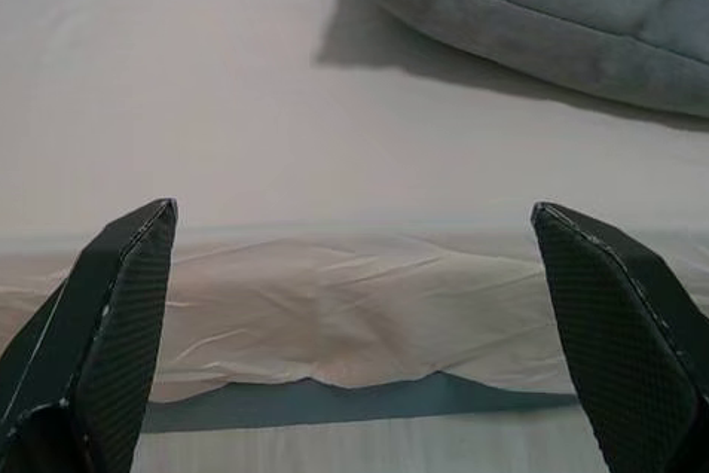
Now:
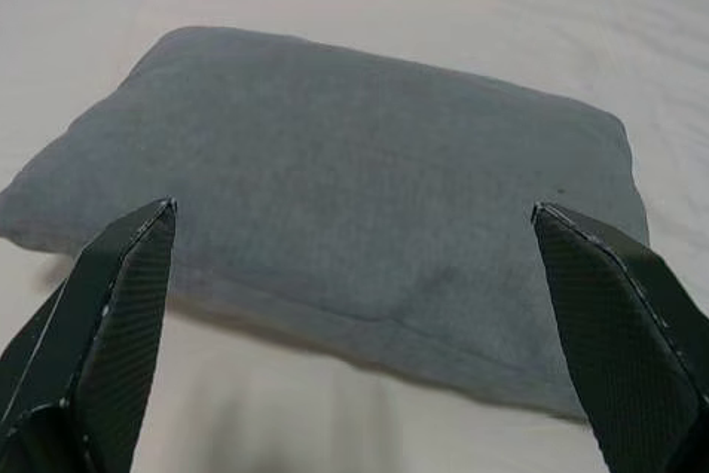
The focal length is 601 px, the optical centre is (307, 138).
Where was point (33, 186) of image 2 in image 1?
out of view
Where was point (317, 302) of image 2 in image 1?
[583, 13]
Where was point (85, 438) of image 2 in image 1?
on the gripper
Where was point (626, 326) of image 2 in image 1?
on the gripper
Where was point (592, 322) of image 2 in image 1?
on the gripper
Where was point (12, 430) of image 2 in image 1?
on the gripper
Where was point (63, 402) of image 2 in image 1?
on the gripper
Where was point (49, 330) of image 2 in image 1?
on the gripper
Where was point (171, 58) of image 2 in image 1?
out of view
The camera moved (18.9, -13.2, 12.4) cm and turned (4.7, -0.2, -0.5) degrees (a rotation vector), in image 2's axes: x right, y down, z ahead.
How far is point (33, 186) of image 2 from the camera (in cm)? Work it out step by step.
Same point in image 1: out of view, so can't triangulate
Depth by eye ~ 29.8 cm
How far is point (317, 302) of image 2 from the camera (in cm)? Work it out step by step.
Same point in image 1: (583, 13)
Lens distortion: small
Without the rotation = (583, 13) rotated by (-4.7, 0.2, 0.5) degrees = (583, 66)
Parallax in x = 583 - 317 = 266 px
Pixels from centre = 583 - 307 = 276 px
Depth = (focal length * move right - pixels from centre * move ahead) / parallax = (601 * 18.9 - 276 * 12.4) / 266 = (11358.9 - 3422.4) / 266 = 7936.5 / 266 = 29.8 cm
